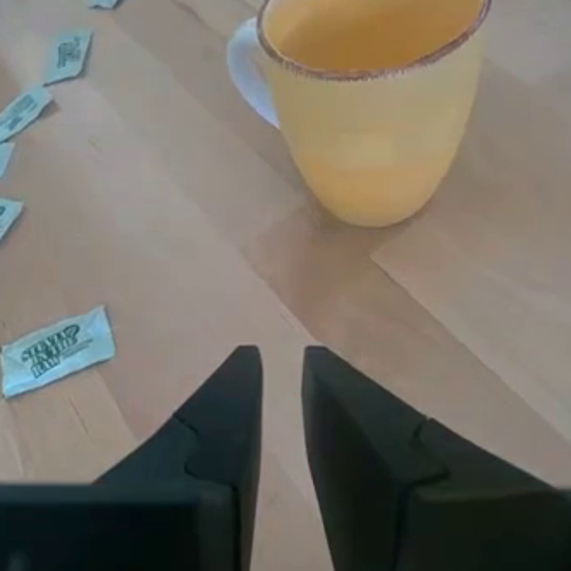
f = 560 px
the lone packet length (centimeters): 6.1
shallower of the orange mug and the lone packet: orange mug
